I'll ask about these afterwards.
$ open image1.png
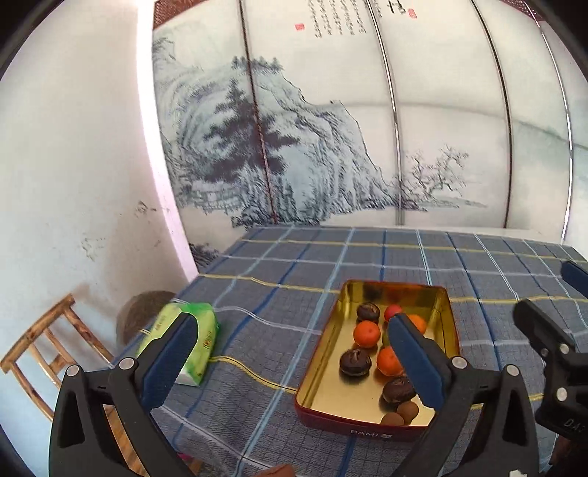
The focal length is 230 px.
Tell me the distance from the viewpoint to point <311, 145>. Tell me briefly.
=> Roughly 74.8 cm from the viewpoint.
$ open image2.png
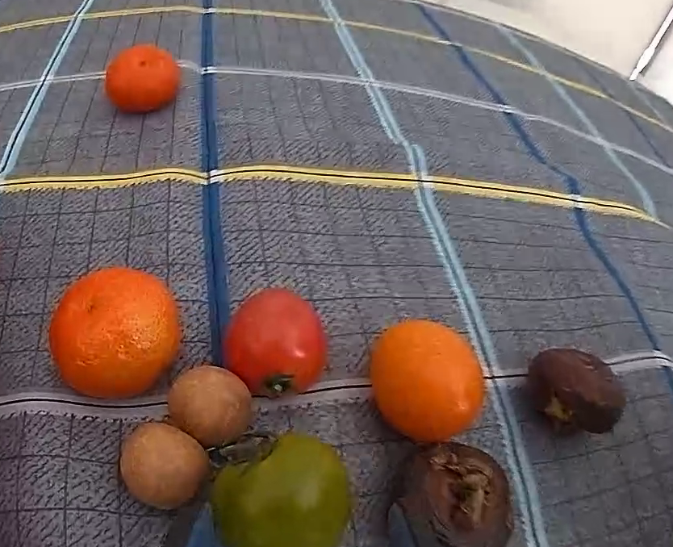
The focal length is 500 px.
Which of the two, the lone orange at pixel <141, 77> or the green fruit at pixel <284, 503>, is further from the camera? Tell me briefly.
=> The lone orange.
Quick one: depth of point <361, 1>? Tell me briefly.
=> Roughly 43.7 cm.
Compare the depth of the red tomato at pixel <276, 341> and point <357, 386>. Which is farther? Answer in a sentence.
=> The more distant is point <357, 386>.
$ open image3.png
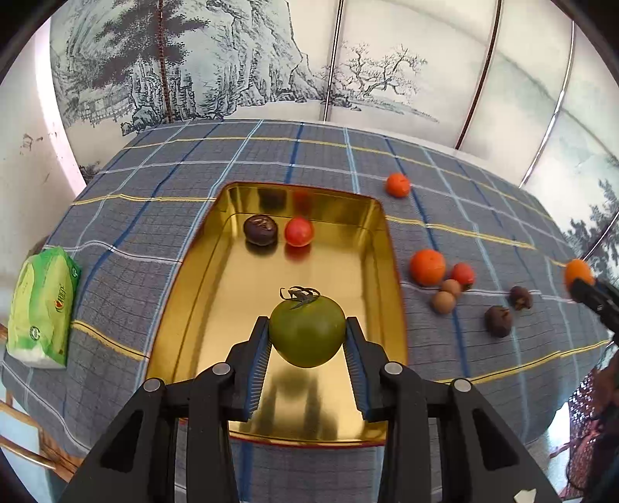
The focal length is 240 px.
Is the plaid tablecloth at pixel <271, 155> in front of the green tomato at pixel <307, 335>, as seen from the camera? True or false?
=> false
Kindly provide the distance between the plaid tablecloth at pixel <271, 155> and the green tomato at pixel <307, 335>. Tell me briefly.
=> Approximately 37.3 cm.
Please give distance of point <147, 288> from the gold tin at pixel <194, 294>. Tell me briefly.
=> roughly 6.3 cm
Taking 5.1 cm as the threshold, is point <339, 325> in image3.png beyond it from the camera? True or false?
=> true
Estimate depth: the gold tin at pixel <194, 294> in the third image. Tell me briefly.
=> Somewhere near 20.2 cm.
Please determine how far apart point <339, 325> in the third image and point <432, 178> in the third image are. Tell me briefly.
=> Around 43.5 cm, point to point.
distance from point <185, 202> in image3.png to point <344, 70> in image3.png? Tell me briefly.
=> About 59.5 cm, straight-line.
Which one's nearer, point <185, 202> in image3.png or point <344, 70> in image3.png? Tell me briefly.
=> Point <185, 202> in image3.png.
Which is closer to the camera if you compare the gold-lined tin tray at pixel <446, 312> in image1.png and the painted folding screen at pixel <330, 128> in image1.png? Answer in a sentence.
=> The gold-lined tin tray is closer.
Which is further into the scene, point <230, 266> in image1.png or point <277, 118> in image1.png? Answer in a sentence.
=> Point <277, 118> in image1.png is the more distant one.
